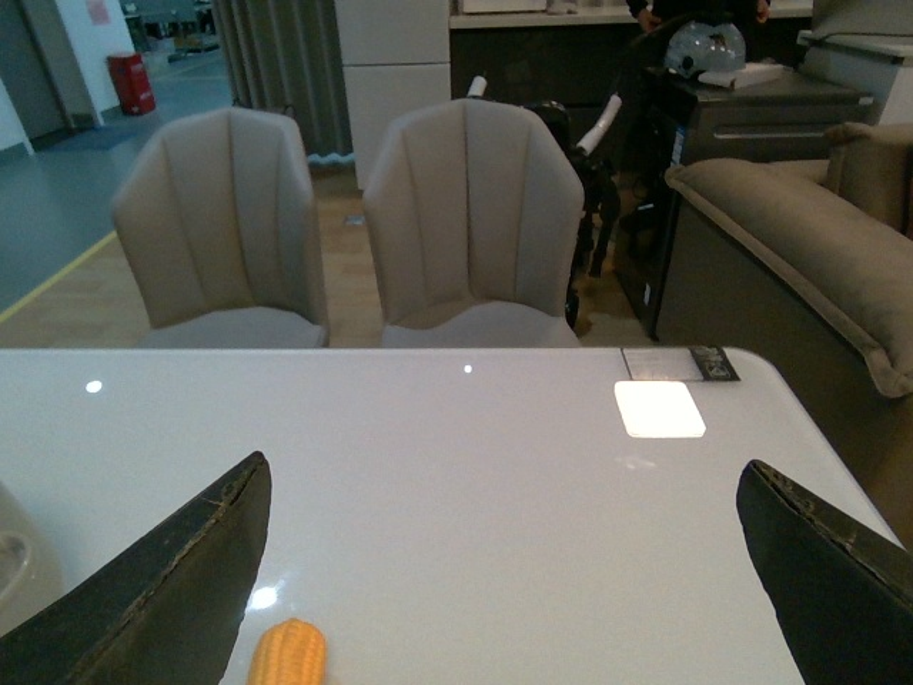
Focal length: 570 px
Any corn in view?
Answer: Yes
